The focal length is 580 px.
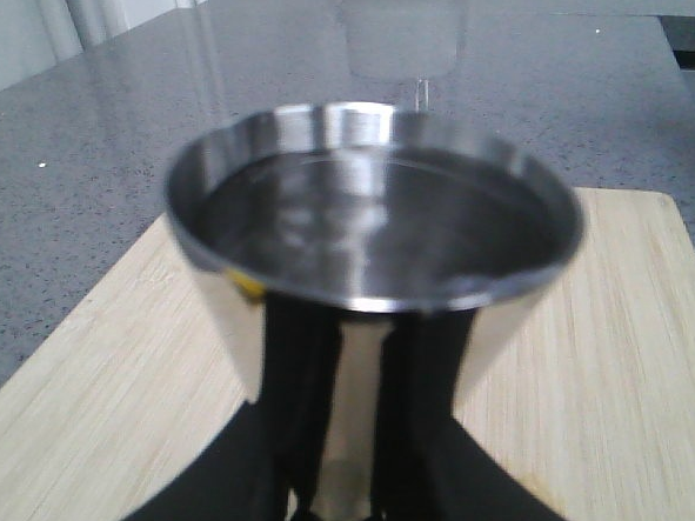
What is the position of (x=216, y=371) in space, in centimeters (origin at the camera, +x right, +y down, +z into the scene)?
(-5.2, 4.4, 23.4)

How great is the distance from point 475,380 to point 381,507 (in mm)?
22

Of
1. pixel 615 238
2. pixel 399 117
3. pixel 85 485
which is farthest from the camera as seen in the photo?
pixel 615 238

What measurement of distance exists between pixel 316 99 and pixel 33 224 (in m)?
0.254

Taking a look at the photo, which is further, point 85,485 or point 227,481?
point 85,485

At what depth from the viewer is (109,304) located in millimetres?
270

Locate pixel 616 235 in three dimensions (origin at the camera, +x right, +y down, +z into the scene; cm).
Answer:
(13.4, -1.2, 29.1)

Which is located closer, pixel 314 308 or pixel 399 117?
pixel 314 308

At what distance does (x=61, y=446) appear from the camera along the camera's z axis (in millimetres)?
210

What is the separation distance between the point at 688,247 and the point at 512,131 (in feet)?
0.607

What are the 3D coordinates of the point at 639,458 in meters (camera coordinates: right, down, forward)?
(0.094, 0.063, 0.192)

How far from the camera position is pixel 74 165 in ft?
1.408

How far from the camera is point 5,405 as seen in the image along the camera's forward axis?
8.88 inches

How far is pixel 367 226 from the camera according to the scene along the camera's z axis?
103 mm

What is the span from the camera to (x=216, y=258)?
0.183 ft

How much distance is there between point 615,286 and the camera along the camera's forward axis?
0.260m

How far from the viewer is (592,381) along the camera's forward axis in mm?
218

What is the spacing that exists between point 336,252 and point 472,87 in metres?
0.453

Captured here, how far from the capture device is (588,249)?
28.2 centimetres

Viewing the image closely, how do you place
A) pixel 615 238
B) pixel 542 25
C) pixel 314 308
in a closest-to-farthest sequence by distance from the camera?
1. pixel 314 308
2. pixel 615 238
3. pixel 542 25

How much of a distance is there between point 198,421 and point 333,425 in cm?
16.4

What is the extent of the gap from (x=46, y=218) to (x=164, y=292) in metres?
0.149

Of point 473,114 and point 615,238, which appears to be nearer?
point 615,238
